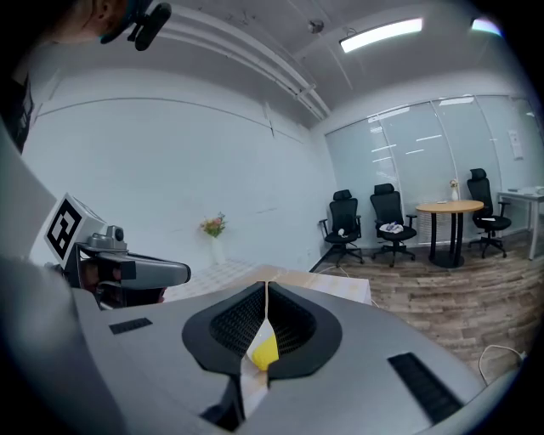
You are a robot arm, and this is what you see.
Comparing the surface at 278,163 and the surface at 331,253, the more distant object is the surface at 331,253.
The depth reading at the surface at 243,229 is 110.4 cm.
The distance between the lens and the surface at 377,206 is 170.2 cm.
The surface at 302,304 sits 6.7 cm from the camera.
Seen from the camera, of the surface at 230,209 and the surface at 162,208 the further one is the surface at 230,209.
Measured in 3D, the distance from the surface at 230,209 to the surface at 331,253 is 204.7 cm.
